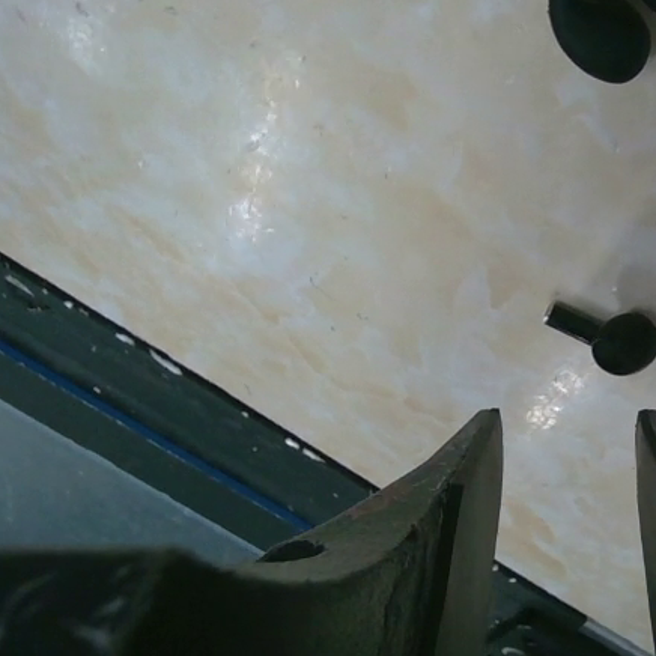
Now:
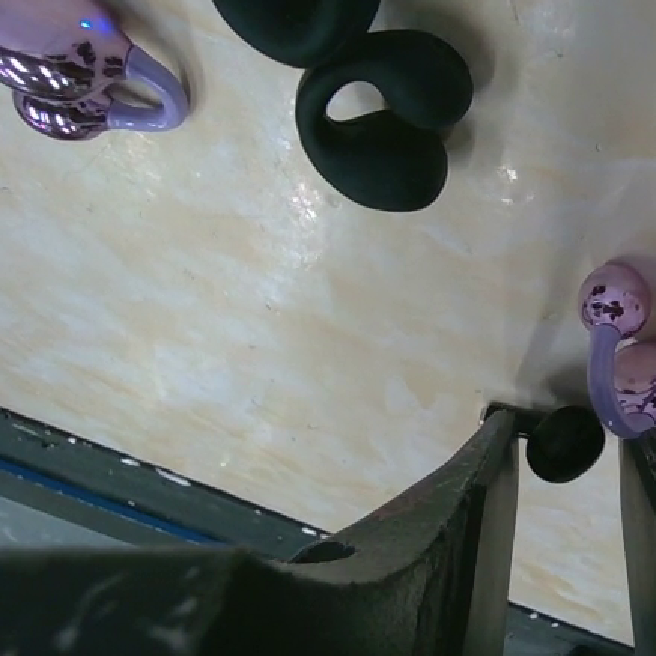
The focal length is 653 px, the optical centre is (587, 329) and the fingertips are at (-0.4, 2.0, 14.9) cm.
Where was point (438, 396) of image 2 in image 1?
[514, 295]
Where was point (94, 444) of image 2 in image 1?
[92, 312]
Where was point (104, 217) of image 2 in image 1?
[262, 56]
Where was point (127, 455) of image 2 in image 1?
[124, 329]
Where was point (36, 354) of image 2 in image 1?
[89, 195]
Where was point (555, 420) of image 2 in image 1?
[616, 324]
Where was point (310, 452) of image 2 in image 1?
[344, 346]
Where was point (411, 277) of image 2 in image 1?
[546, 164]
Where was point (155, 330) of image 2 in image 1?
[245, 185]
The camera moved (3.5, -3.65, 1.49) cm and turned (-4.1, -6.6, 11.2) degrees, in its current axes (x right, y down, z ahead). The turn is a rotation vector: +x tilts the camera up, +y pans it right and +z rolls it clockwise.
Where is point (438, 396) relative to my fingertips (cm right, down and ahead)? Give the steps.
Match in image 1: (514, 295)
Lens distortion: small
Without the rotation = (514, 295) rotated by (4.1, 6.6, -11.2) degrees = (579, 256)
Shift in x = 579 - 438 = 141 px
Pixels from centre = 579 - 587 = -8 px
Depth = (focal length * move right - pixels from centre * move ahead) / shift = (653 * 3.5 - (-8) * 1.49) / 141 = (2285.5 - (-11.92)) / 141 = 2297.42 / 141 = 16.3 cm
Right of the camera = (x - centre x) * depth / focal length = (438 - 587) * 16.3 / 653 = -3.7 cm
Down from the camera = (y - centre y) * depth / focal length = (396 - 329) * 16.3 / 653 = 1.7 cm
From the fingertips = (right, down, depth) - fingertips = (-3.7, 1.7, 16.3) - (-0.4, 2.0, 14.9) = (-3.3, -0.3, 1.4) cm
Is that point where the fingertips would close? maybe
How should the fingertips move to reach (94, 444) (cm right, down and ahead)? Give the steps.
Match in image 1: (92, 312)
Lens distortion: small
Without the rotation = (92, 312) rotated by (4.1, 6.6, -11.2) degrees = (202, 351)
Shift in x = 202 - 94 = 108 px
Pixels from centre = 202 - 587 = -385 px
Depth = (focal length * move right - pixels from centre * move ahead) / shift = (653 * 3.5 - (-385) * 1.49) / 108 = (2285.5 - (-573.65)) / 108 = 2859.15 / 108 = 26.5 cm
Right of the camera: about -20.3 cm
Down from the camera: about 4.7 cm
From the fingertips = (right, down, depth) - fingertips = (-20.3, 4.7, 26.5) - (-0.4, 2.0, 14.9) = (-19.9, 2.7, 11.6) cm
Is that point where the fingertips would close? no
